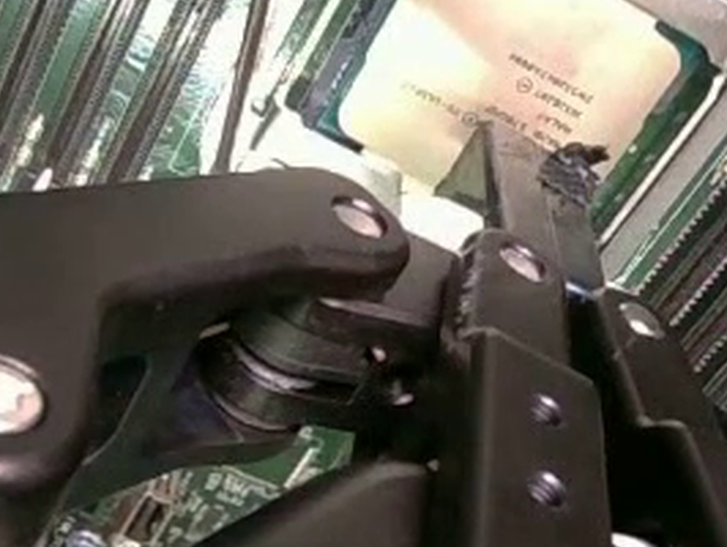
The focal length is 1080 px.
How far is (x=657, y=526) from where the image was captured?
0.314 feet

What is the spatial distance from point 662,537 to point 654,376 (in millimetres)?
23

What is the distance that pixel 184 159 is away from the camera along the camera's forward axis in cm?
18.3

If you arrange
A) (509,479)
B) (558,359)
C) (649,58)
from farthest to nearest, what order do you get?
(649,58) > (558,359) > (509,479)

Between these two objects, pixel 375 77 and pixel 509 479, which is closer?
pixel 509 479

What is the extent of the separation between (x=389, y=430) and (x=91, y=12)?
0.296 feet

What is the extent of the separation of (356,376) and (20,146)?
0.304ft

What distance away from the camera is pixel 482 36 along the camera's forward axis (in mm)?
162

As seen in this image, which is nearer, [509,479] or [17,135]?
[509,479]

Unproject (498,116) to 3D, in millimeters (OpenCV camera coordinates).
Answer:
(21, -25, 168)

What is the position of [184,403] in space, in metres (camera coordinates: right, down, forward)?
(-0.017, 0.013, 0.107)

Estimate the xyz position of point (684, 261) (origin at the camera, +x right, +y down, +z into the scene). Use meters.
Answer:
(0.057, -0.002, 0.188)

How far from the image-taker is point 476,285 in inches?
4.39

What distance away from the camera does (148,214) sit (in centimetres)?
9.7

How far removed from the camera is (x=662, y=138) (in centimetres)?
17.6

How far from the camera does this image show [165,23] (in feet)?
0.56

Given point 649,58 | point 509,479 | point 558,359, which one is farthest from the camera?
point 649,58

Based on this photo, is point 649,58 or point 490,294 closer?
point 490,294

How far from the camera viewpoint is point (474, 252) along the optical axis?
119 mm

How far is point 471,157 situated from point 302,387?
0.06 metres

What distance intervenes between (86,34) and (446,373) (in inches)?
3.85

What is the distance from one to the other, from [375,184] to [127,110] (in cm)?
4.2

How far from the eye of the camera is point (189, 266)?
92mm
